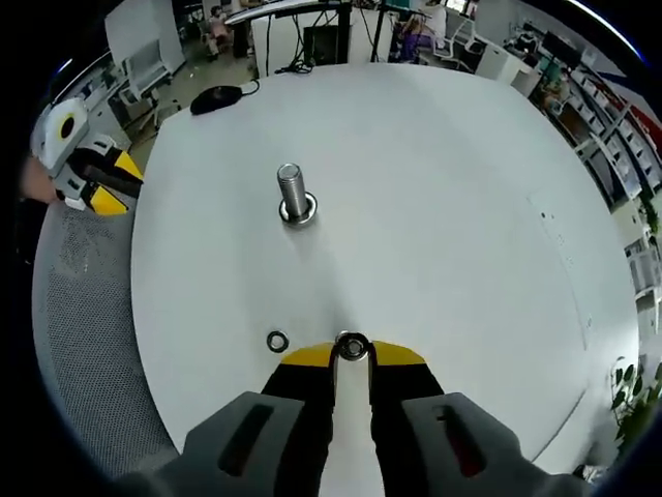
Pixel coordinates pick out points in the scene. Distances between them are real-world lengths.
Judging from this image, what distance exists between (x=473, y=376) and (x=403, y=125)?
33.7 centimetres

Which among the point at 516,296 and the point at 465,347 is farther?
the point at 516,296

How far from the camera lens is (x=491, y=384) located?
6.15 inches

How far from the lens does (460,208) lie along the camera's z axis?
232 millimetres

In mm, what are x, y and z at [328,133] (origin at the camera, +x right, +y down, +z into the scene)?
(-22, -155, 267)

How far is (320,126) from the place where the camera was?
0.892 feet

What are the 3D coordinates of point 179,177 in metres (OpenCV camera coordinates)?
(-0.235, -0.099, 0.233)

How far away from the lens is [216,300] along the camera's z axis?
17.8 cm

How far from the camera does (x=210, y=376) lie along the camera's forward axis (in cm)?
15.0

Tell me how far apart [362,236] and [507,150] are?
13.59 inches

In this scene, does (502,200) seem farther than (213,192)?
Yes

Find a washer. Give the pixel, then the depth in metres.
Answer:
(353,347), 0.122 metres

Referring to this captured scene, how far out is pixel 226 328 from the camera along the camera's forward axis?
16.9 cm

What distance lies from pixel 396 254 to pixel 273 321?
12.9 cm

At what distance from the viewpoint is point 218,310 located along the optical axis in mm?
175

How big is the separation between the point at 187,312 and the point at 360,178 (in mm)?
235

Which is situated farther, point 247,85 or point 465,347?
point 247,85

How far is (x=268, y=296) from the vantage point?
0.18 meters
